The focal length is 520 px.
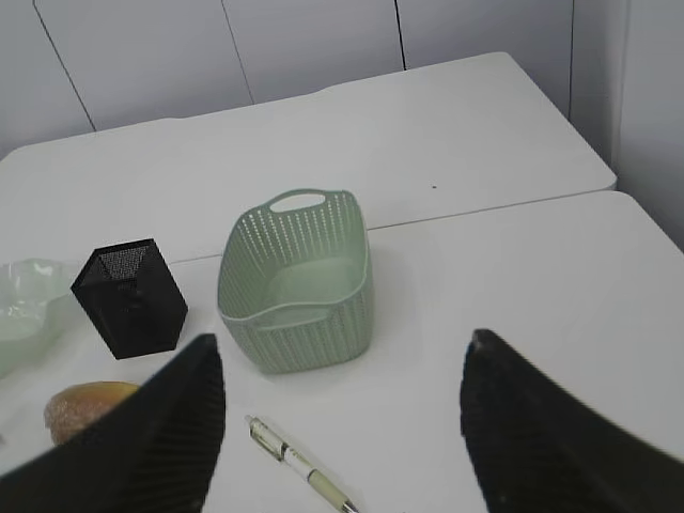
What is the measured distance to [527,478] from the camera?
85 millimetres

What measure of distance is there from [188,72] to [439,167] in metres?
0.675

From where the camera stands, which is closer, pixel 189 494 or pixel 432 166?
pixel 189 494

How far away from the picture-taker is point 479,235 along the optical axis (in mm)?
641

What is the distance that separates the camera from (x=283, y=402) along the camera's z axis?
1.635 ft

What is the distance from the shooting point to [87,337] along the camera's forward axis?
63.9 cm

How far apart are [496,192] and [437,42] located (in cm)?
54.9

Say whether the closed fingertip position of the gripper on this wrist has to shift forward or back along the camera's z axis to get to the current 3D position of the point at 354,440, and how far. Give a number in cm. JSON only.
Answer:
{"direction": "forward", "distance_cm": 32.9}

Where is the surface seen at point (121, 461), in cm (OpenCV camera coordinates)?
(-3.0, 3.0, 7.1)

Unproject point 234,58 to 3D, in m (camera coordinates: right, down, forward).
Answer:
(-0.241, -0.392, 1.155)

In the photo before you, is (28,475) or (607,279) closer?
(28,475)

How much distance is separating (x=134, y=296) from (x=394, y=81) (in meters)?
0.753

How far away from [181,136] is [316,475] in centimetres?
85.9

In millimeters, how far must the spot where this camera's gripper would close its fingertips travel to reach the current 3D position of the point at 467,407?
31

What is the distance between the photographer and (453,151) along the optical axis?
0.823 meters

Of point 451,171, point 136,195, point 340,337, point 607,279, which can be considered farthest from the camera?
point 136,195

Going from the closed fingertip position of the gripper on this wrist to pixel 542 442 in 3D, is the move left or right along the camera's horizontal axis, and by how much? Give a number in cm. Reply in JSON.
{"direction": "right", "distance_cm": 3.0}

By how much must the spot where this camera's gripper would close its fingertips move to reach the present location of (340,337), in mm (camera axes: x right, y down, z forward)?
(-3, 68, 369)

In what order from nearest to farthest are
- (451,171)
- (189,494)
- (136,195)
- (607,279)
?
(189,494) → (607,279) → (451,171) → (136,195)

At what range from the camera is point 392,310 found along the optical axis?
0.569 metres

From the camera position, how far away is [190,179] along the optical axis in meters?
0.933

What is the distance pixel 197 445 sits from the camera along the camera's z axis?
0.100m

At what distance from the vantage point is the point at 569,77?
46.25 inches

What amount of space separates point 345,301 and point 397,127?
21.15 inches

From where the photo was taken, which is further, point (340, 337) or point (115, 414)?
point (340, 337)

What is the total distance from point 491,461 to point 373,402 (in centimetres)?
39.2

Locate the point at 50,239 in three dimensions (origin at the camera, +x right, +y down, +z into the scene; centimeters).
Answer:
(-47.4, 0.5, 85.3)
